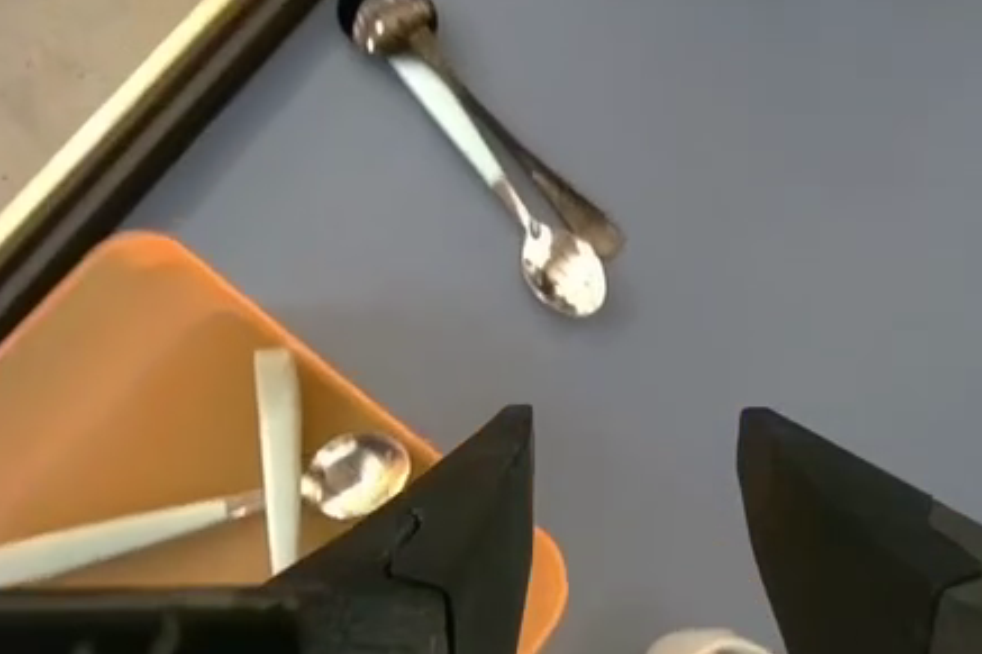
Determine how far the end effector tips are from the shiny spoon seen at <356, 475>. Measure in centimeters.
19.2 cm
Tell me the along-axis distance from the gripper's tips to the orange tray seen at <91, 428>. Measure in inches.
5.8 in
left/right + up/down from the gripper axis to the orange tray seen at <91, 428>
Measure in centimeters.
Left: 19.6 cm / down: 8.1 cm
